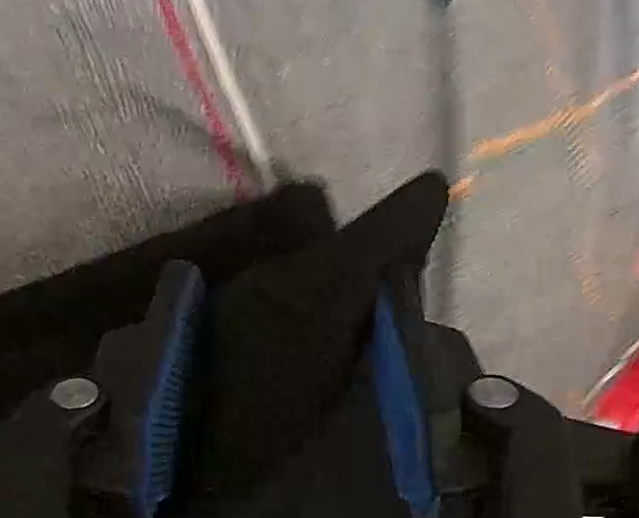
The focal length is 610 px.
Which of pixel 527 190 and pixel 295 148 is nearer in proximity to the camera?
pixel 295 148

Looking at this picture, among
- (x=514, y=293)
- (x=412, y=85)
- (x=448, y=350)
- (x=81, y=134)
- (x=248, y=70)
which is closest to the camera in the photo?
(x=448, y=350)

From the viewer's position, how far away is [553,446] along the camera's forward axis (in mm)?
72

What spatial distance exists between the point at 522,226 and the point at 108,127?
210mm

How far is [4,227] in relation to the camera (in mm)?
164

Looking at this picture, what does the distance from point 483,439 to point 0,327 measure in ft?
0.415

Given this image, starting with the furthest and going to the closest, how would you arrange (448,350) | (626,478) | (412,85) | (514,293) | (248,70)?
(514,293) > (412,85) > (248,70) > (448,350) > (626,478)

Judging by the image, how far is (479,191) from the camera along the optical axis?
10.94 inches

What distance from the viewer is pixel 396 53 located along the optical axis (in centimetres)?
24.9

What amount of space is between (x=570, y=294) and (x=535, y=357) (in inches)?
1.80

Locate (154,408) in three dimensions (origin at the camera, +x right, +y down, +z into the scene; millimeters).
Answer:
(-23, 22, 84)

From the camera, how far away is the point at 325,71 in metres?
0.229

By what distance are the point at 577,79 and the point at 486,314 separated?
0.536ft

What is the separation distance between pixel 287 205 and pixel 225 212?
0.80 inches

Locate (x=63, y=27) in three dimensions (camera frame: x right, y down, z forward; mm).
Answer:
(-83, -72, 173)

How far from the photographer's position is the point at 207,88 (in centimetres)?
20.1

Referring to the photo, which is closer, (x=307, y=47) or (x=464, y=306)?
(x=307, y=47)

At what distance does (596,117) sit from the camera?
1.143 feet

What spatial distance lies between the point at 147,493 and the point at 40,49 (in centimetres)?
15.1

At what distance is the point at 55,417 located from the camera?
73 mm

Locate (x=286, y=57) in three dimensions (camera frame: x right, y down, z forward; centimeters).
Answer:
(-1.2, -7.5, 21.9)

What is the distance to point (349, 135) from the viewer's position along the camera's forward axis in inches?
9.25

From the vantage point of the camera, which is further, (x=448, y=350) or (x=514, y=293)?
(x=514, y=293)
